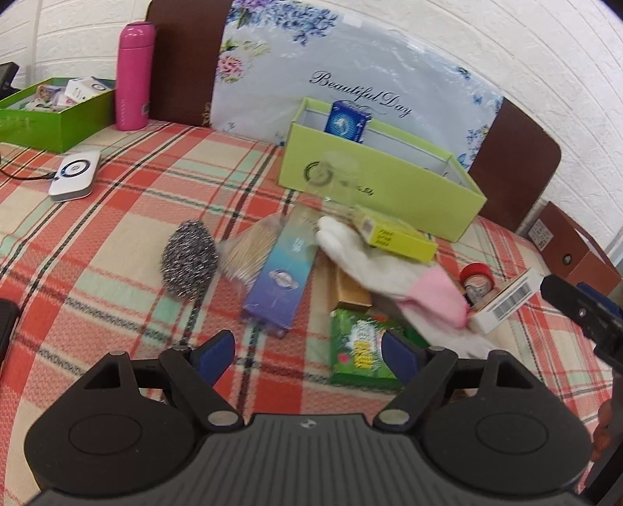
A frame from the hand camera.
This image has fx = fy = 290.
How far away does point (236, 109) sit from the point where this was shot (millimetres)?
438
Is the pink bottle located at (134, 76) more distant from the camera than 240mm? Write 1 for yes and 0 for no.
1
Depth to the lime green box located at (374, 175), please. Answer in millimetres.
340
If I'm looking through this camera, how far away is the purple-blue box located at (281, 273) (millimetres)?
235
Where along the depth axis is the steel scourer located at (190, 259), counting from the camera (millimetres)?
206
From where the camera stands, is the blue carton located at (347, 122) or the yellow box located at (397, 236) closer?
yellow box
Estimate how far from the lens the green packet located at (360, 350) is. Answer in millimetres.
212
How far into the scene is point (461, 136), counting from the camera (millimetres)?
432
